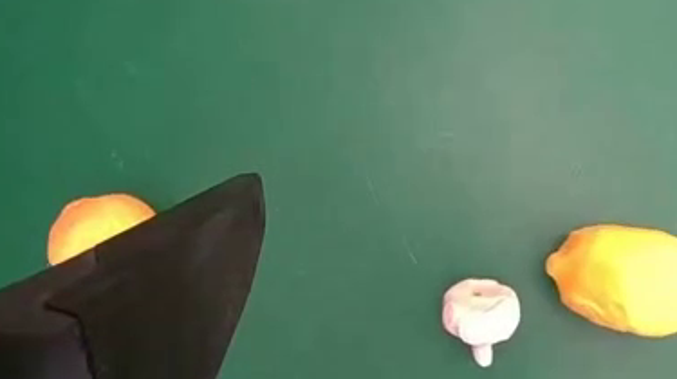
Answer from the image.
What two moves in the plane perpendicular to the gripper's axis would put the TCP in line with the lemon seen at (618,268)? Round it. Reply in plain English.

To line the gripper up with the lemon seen at (618,268) in its own frame, it should move 0.07 m right and 0.10 m down.

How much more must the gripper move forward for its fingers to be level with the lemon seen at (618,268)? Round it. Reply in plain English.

The approach depth from the fingertips to the lemon seen at (618,268) is about 0.11 m.

